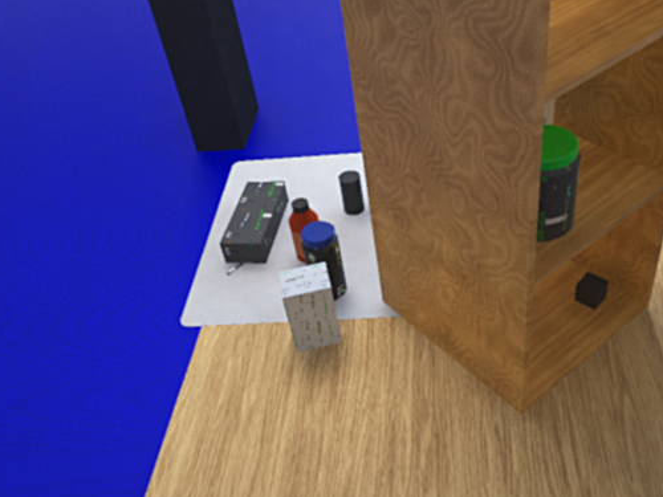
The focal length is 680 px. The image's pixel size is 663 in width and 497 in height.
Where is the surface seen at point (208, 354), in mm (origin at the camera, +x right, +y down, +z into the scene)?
(-198, 172, 1127)

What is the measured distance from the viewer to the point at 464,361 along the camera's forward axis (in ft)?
3.330

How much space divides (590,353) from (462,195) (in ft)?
1.229

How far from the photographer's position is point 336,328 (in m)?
1.078

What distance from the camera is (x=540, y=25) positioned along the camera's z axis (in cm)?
58.2

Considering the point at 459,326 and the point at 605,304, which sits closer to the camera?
the point at 459,326

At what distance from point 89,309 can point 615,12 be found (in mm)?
2282

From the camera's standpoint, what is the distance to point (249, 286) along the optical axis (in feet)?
4.044

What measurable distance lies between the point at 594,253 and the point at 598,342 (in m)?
0.156

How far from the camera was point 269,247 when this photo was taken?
1.291 metres

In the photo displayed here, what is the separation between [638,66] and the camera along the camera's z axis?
2.791 feet

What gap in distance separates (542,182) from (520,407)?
13.55 inches

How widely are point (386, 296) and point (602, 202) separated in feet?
1.288

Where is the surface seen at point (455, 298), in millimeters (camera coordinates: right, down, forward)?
(172, 70, 945)

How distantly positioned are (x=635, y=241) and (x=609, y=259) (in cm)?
7.2

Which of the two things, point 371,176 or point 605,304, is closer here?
point 371,176

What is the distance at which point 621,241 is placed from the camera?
3.373 feet

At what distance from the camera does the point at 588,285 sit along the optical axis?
1.051 m

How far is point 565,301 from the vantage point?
1.081 metres

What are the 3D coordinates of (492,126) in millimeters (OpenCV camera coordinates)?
(167, -127, 700)
